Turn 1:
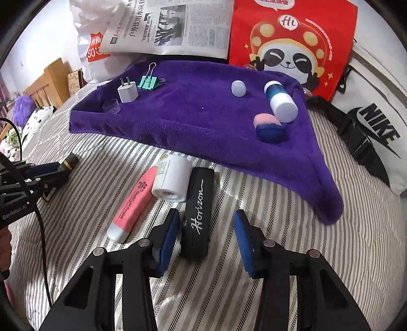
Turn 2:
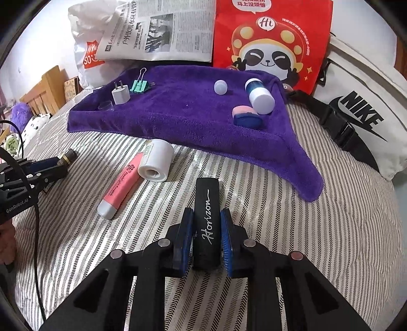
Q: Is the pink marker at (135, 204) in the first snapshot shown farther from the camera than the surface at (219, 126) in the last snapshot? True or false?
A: false
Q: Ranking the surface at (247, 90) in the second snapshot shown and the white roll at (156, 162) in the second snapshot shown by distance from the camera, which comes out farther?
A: the surface at (247, 90) in the second snapshot shown
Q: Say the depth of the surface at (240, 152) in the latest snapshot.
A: 153 millimeters
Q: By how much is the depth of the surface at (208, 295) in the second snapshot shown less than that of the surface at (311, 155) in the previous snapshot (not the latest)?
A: 29 millimeters
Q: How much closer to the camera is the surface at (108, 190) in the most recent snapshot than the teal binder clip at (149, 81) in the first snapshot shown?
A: 99 millimeters
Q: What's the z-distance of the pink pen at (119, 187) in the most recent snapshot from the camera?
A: 128 millimeters
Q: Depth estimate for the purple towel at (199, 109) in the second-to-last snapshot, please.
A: 202 millimeters
